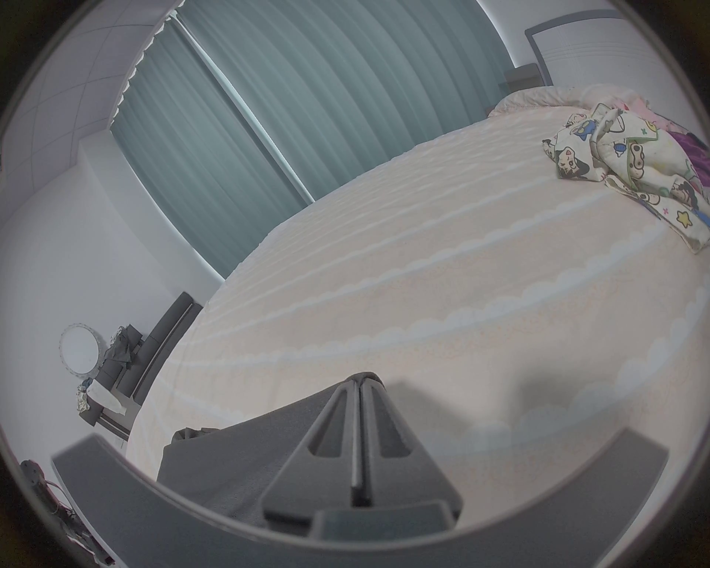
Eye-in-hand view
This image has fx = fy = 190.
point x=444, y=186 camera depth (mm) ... 294
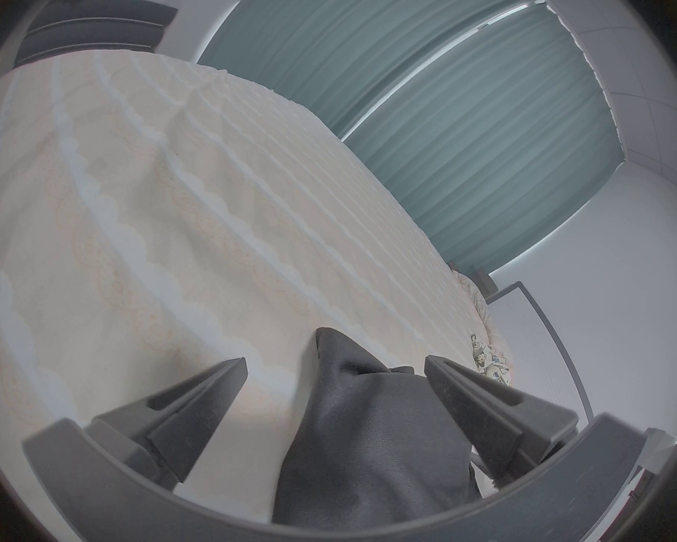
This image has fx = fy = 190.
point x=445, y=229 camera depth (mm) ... 1482
